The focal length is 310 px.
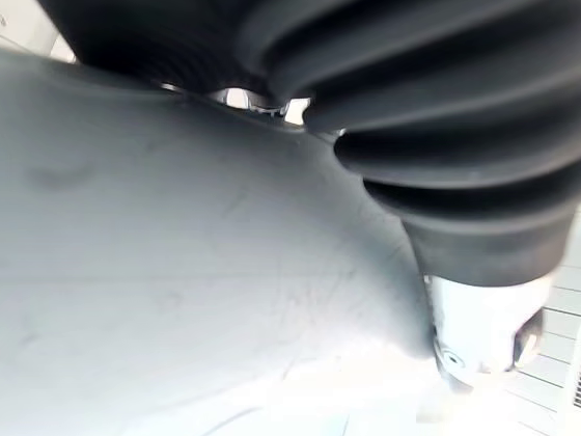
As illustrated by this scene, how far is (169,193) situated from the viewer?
0.240 feet

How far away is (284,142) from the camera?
8.3cm

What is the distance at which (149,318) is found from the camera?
0.075 metres

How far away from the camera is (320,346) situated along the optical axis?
9.5 centimetres

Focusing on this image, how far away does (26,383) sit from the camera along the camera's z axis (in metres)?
0.063

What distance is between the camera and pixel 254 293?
0.283ft

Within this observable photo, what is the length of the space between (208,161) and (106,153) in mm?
21

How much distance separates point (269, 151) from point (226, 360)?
0.056 m

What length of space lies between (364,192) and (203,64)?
0.184ft

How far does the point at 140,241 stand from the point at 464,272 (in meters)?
0.072

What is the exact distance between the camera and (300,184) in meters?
0.085

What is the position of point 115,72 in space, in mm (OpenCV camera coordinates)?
(-35, -30, 64)

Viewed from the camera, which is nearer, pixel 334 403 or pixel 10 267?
pixel 10 267

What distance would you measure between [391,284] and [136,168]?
0.236ft

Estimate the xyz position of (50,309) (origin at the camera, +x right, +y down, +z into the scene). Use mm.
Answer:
(-50, 19, 66)

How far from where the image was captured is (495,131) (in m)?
0.043

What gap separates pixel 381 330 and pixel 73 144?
96mm

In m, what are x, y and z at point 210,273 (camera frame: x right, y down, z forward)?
(-0.021, 0.014, 0.082)

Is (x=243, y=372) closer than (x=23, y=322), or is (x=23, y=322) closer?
(x=23, y=322)

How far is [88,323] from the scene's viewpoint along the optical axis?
6.9 cm
